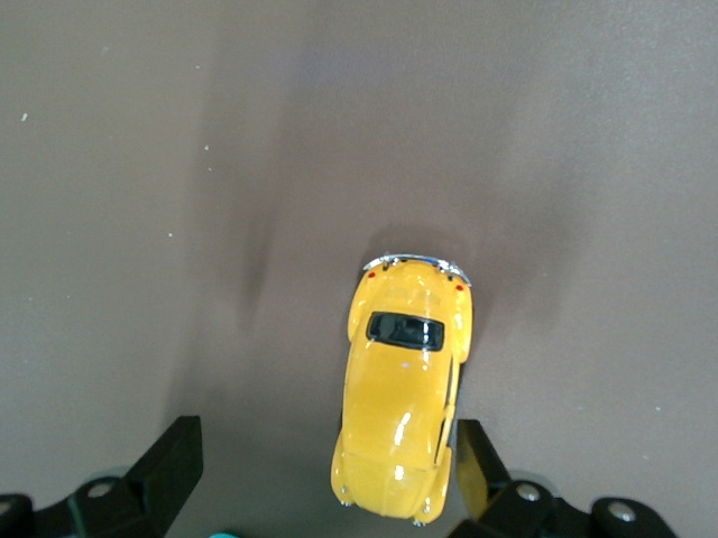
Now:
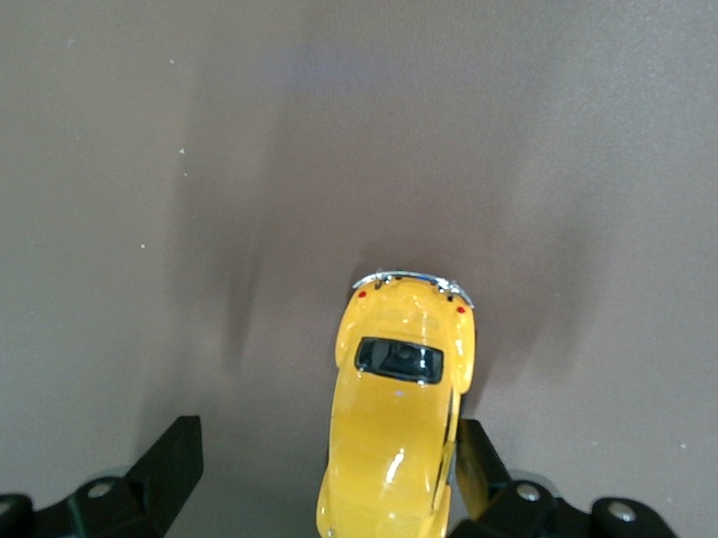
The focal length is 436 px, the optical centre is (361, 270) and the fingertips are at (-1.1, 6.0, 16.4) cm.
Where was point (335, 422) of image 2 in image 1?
[348, 388]
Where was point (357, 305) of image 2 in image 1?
[367, 284]
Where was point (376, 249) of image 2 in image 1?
[383, 235]
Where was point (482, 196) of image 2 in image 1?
[478, 187]
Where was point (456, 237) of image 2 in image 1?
[454, 223]
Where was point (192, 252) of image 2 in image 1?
[214, 240]
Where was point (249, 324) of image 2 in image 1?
[267, 305]
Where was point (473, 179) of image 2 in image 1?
[470, 172]
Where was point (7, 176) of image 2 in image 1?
[44, 171]
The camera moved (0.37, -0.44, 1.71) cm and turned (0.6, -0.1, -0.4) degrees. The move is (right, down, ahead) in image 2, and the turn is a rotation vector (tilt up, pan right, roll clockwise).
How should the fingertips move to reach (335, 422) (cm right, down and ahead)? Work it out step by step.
Match in image 1: (348, 388)
Lens distortion: small
With the camera's turn undone = (348, 388) rotated by (-0.6, 0.1, 0.4) degrees = (348, 393)
Disparity in y = 393 - 422 = -29 px
Pixels from centre = 393 - 270 = 123 px
Depth = (focal length × move down - pixels from centre × move ahead) / disparity = (436 × (-0.44) - 123 × 1.71) / (-29) = (-191.84 - 210.33) / (-29) = -402.17 / (-29) = 13.9 cm
Right of the camera = (x - centre x) × depth / focal length = (335 - 361) × 13.9 / 436 = -0.8 cm
Down from the camera = (y - centre y) × depth / focal length = (422 - 270) × 13.9 / 436 = 4.8 cm
Offset = (right, down, depth) - fingertips = (-0.8, 4.8, 13.9) - (-1.1, 6.0, 16.4) = (0.3, -1.2, -2.5) cm
Would closing now pinch that exact spot? maybe
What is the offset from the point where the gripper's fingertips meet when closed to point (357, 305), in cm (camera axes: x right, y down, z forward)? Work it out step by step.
Match in image 1: (367, 284)
Lens distortion: small
With the camera's turn undone = (367, 284) rotated by (-0.6, 0.1, 0.4) degrees = (368, 289)
Disparity in y = 289 - 305 = -16 px
Pixels from centre = 289 - 270 = 19 px
Depth = (focal length × move down - pixels from centre × move ahead) / disparity = (436 × (-0.44) - 19 × 1.71) / (-16) = (-191.84 - 32.49) / (-16) = -224.33 / (-16) = 14.0 cm
Right of the camera = (x - centre x) × depth / focal length = (357 - 361) × 14.0 / 436 = -0.1 cm
Down from the camera = (y - centre y) × depth / focal length = (305 - 270) × 14.0 / 436 = 1.1 cm
Offset = (right, down, depth) - fingertips = (-0.1, 1.1, 14.0) - (-1.1, 6.0, 16.4) = (1.0, -4.9, -2.4) cm
Would closing now pinch that exact spot? no
